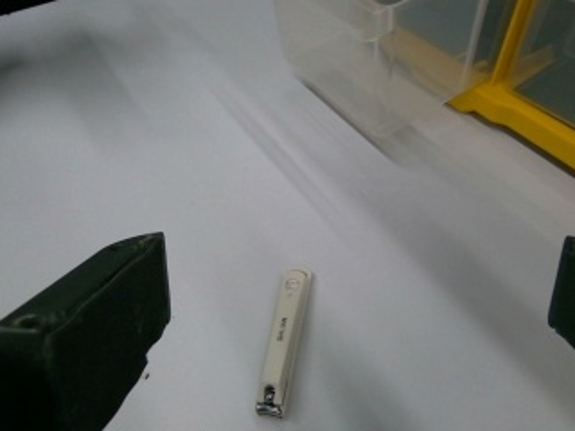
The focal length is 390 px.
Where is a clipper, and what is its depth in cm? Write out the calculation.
Position in the image: (286, 345)
Edges: (268, 339), (298, 345)
Size in the image = sqrt((298 - 268)^2 + (345 - 339)^2) = 31 px
True size: about 1.4 cm
Distance from the camera = focal length * true size / size in the image = 390 * 1.4 / 31 = 17.6 cm
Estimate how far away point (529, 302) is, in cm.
19.0
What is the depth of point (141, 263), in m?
0.078
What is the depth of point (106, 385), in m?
0.069
